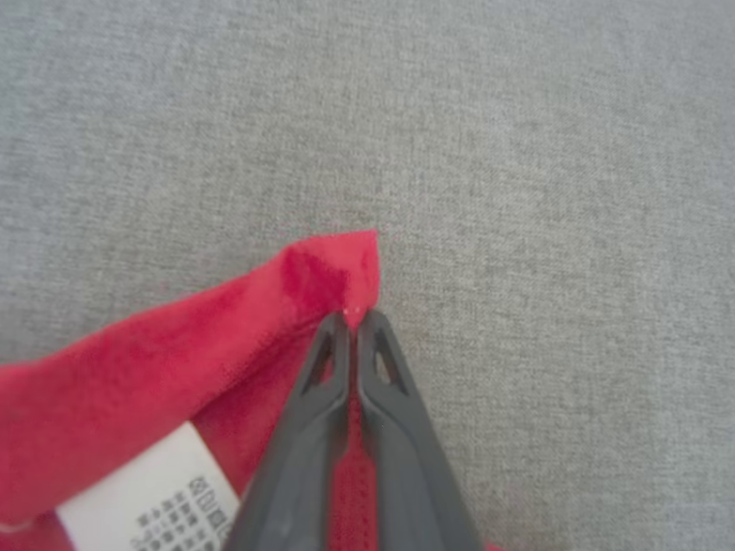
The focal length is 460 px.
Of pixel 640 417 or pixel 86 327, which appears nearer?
pixel 86 327

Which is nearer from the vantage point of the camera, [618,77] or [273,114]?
[273,114]

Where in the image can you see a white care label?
(154,512)

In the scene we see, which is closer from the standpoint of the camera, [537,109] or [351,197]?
[351,197]

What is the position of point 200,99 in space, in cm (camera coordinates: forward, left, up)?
(13.8, 4.8, 5.1)

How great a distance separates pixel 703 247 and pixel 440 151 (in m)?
0.10

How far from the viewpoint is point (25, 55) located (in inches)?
5.22

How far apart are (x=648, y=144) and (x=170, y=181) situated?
16.1 cm

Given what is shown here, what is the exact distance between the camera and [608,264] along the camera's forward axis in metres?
0.15

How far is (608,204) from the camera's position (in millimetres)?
155

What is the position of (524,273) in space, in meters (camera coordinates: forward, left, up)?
(0.140, -0.048, 0.001)

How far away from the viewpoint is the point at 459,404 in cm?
12.4

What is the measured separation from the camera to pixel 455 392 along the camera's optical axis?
4.90 inches

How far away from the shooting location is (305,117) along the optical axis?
142 millimetres

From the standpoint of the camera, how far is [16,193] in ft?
0.39

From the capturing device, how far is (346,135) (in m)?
0.14

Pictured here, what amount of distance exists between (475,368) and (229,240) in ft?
0.25
